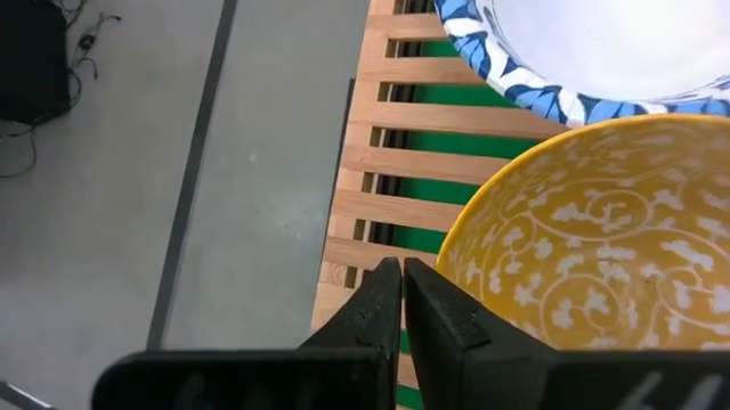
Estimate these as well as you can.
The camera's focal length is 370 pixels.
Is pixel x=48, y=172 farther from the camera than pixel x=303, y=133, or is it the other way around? pixel x=48, y=172
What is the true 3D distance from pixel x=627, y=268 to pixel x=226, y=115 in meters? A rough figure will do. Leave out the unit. 1.6
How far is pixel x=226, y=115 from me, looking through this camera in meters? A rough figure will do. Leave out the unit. 1.5
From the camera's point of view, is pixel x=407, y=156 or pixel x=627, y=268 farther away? pixel x=407, y=156
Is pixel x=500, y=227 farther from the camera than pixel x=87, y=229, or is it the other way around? pixel x=87, y=229
